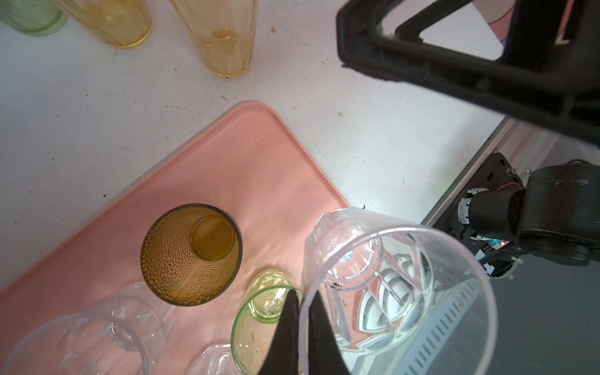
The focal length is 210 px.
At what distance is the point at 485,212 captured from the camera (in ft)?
0.865

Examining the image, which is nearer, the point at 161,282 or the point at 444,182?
the point at 161,282

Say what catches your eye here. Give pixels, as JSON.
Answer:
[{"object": "faceted clear glass", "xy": [389, 285]}]

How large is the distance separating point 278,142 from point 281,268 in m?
0.145

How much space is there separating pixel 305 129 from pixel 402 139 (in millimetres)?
145

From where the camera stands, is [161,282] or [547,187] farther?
[547,187]

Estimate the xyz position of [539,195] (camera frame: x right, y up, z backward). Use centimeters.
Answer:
(23.7, -1.1, -20.9)

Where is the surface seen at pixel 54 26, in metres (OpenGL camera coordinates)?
(-0.262, 0.157, -0.223)

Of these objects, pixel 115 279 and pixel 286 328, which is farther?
pixel 115 279

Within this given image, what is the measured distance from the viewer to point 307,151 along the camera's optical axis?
26.7 cm

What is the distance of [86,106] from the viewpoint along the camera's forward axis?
228 millimetres

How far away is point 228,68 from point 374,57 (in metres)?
0.215

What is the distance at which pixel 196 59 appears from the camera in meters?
0.255

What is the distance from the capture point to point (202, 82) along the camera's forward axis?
25.4cm

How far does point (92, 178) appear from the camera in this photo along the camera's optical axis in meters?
0.224

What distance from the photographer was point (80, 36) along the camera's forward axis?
0.232 meters

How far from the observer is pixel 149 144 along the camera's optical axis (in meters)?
0.237

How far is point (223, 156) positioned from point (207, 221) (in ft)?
0.237
